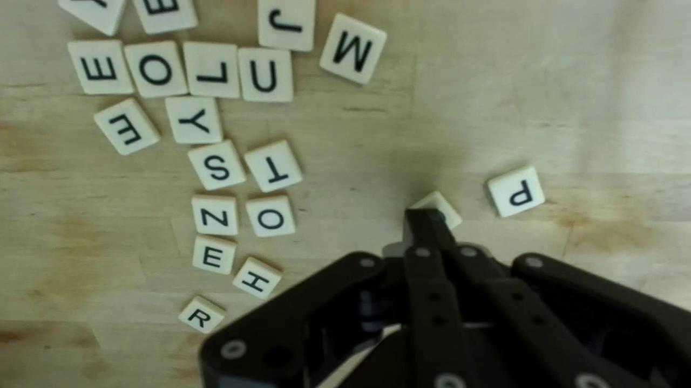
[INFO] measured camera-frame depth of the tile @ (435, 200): 169 mm
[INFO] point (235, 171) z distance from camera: 163 mm
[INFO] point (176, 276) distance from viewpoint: 200 mm
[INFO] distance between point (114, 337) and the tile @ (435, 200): 196 mm
